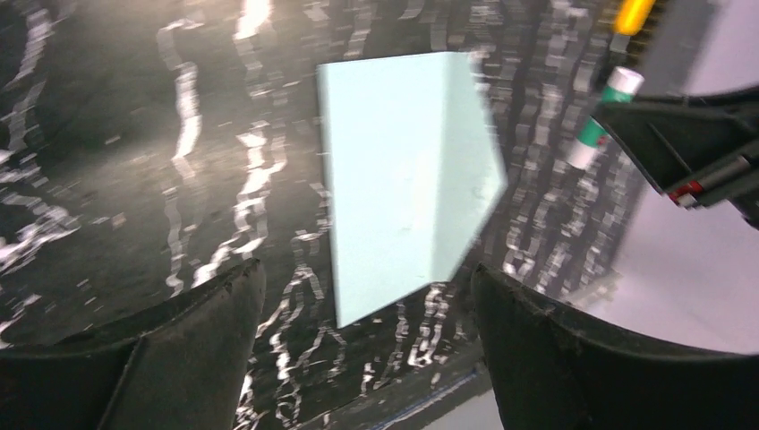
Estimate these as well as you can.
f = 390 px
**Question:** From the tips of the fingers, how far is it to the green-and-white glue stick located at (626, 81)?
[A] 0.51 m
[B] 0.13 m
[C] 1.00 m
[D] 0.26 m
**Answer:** D

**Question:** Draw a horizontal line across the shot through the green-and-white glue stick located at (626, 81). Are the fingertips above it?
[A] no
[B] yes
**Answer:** A

